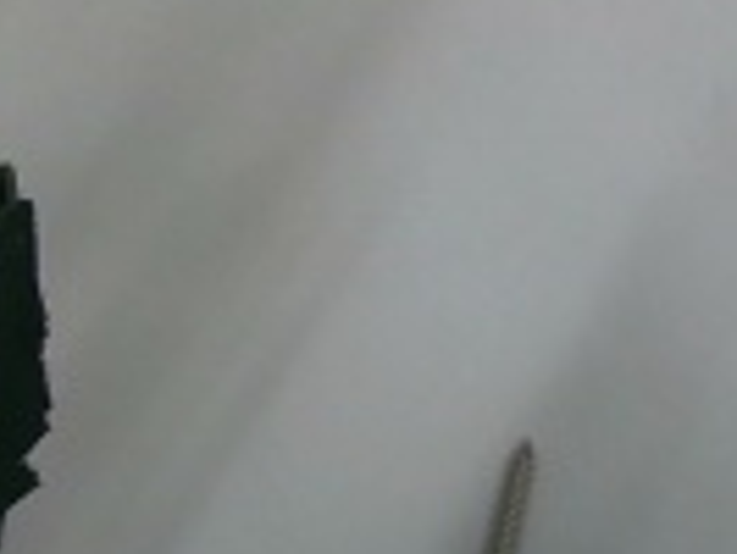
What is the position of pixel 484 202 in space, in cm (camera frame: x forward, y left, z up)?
(19.4, -1.9, 1.2)

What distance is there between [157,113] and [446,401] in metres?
0.066

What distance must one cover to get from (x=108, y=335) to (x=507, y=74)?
7.8cm

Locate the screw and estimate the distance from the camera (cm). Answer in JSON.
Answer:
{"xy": [507, 523], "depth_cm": 17.3}

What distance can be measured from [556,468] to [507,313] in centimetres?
2.5

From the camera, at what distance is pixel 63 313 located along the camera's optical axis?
0.183m

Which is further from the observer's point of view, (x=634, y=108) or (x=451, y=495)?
(x=634, y=108)

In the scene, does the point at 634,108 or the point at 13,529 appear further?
the point at 634,108

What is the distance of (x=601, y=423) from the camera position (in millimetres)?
181

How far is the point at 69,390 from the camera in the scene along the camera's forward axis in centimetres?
17.8

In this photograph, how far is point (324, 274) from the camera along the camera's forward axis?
0.187 meters

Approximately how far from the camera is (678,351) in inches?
7.32

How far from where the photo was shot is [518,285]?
0.619ft

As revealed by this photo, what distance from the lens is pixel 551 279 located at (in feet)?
0.621

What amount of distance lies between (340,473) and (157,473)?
0.026 meters

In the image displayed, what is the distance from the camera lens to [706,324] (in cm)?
18.8

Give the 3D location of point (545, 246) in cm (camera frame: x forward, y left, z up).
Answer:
(19.2, -2.9, 0.5)
